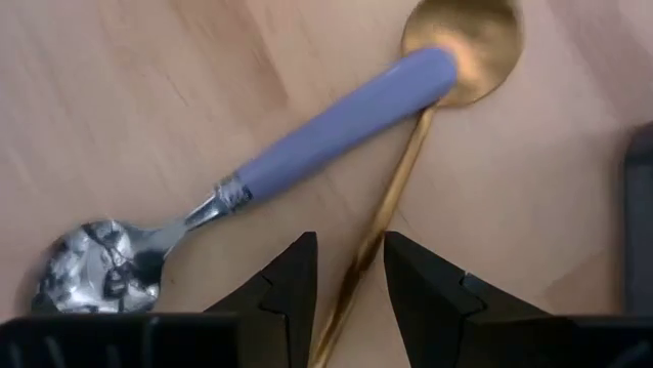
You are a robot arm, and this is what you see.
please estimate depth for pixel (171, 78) 118 mm
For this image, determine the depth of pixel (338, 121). 113 mm
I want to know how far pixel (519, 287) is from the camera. 125 mm
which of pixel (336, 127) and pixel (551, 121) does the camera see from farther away Pixel (551, 121)
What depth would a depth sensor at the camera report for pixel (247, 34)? 122 mm
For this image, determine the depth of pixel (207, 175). 116 mm
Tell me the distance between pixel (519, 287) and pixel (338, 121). 93 mm
